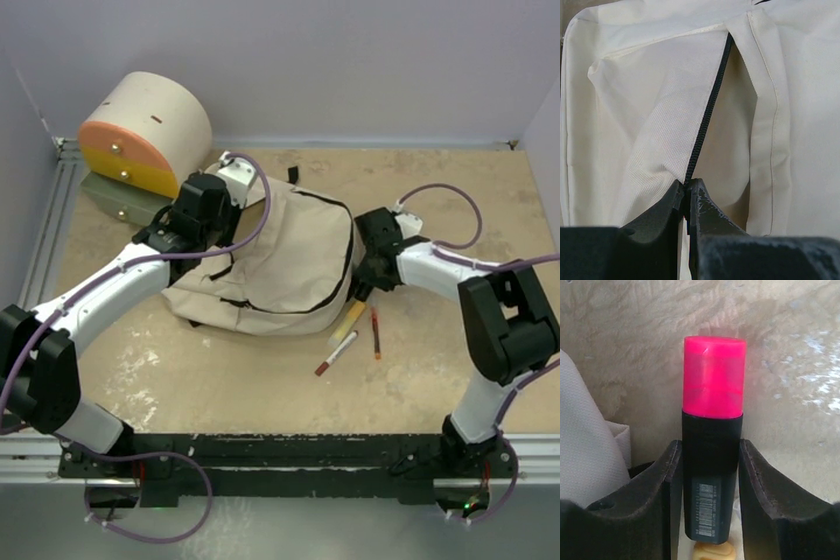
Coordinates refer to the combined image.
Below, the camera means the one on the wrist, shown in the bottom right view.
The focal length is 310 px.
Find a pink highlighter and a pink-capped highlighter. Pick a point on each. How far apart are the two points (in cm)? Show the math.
Pink highlighter: at (713, 382), depth ≈ 12.6 cm
Pink-capped highlighter: at (712, 445), depth ≈ 13.7 cm
Gap in the image plane ≈ 2.7 cm
Depth gap = 13.7 - 12.6 = 1.1 cm
Distance = sqrt(gap in the image plane^2 + depth gap^2) = sqrt(2.7^2 + 1.1^2) = 2.9 cm
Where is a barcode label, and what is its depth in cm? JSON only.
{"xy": [704, 503], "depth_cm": 14.9}
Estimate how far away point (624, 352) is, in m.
0.15
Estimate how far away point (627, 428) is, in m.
0.15
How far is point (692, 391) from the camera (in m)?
0.13
